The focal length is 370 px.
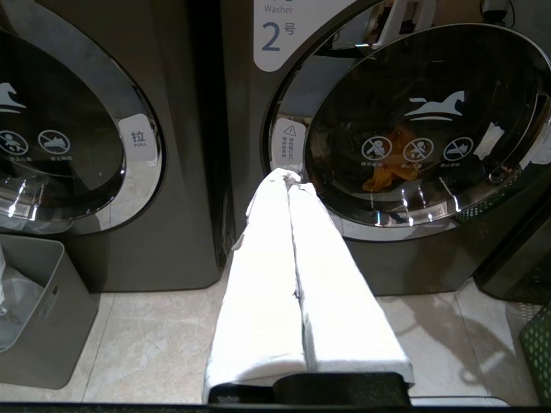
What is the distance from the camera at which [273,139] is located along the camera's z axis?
678mm

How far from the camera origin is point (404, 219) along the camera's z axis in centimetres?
86.3

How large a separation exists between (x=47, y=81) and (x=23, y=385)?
0.782 meters

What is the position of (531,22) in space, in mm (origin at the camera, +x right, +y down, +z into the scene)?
(352, -254, 543)

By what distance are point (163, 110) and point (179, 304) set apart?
643mm

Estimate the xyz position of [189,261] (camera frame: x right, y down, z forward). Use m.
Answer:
(-0.234, 0.146, 0.999)

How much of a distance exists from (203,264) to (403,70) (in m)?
0.687

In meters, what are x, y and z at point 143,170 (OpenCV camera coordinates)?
(-0.261, -0.071, 0.727)

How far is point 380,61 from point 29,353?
33.77 inches

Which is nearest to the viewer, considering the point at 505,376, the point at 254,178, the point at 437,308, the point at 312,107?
the point at 312,107

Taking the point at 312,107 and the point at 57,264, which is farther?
the point at 57,264

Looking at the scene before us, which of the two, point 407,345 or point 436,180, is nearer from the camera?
point 436,180

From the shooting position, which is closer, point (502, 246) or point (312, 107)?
point (312, 107)

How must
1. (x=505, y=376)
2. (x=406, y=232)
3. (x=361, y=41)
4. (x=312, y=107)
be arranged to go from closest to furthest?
(x=361, y=41)
(x=312, y=107)
(x=406, y=232)
(x=505, y=376)

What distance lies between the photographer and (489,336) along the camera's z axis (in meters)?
1.068

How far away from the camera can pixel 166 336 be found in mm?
1022

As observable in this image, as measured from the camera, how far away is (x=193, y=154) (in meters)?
0.735

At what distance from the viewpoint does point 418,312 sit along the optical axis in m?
1.107

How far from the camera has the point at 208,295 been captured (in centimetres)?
110.9

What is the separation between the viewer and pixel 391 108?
64.8 cm

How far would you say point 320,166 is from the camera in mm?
745

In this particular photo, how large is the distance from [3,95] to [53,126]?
3.33 inches
